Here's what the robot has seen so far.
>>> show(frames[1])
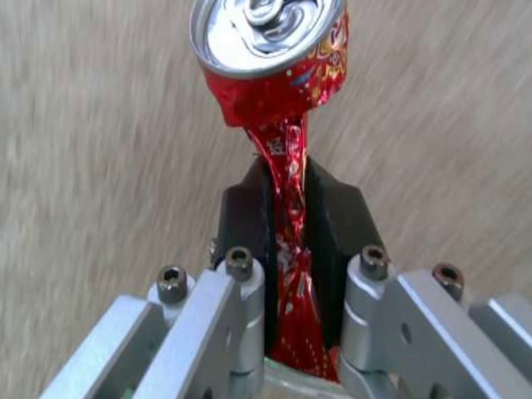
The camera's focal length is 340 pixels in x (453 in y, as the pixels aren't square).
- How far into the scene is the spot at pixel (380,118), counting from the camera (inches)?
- 6.4 inches
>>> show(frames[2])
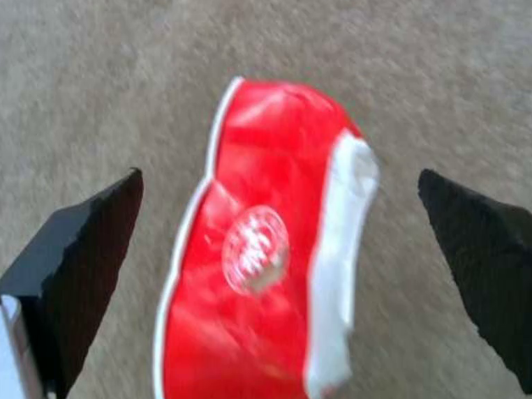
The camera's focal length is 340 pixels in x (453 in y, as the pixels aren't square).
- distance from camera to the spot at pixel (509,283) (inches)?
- 3.4 inches
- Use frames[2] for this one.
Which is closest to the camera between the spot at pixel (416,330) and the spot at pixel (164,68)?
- The spot at pixel (416,330)
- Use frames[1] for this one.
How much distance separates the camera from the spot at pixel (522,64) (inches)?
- 6.4 inches
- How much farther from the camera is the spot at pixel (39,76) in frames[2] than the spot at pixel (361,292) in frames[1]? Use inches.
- 6.7 inches
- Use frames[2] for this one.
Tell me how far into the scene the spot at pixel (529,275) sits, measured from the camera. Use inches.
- 3.1 inches
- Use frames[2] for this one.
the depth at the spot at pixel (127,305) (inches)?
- 8.0 inches
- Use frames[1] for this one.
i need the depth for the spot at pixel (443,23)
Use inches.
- 6.6 inches
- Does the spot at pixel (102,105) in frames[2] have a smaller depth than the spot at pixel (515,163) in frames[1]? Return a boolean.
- False
